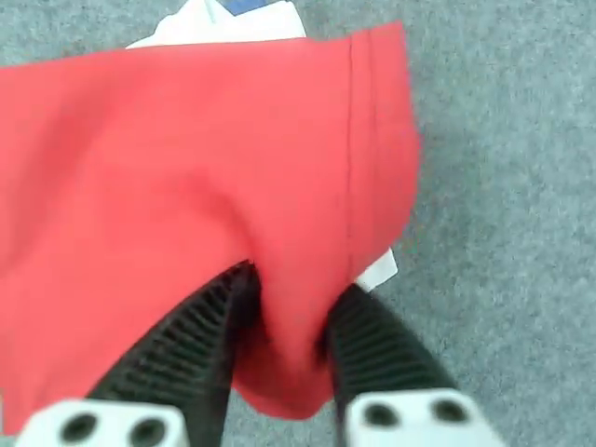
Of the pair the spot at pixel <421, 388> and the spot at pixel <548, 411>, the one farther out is the spot at pixel <548, 411>.
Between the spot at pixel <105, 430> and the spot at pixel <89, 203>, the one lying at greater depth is the spot at pixel <89, 203>.
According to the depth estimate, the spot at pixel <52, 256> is 6.7 inches from the camera.
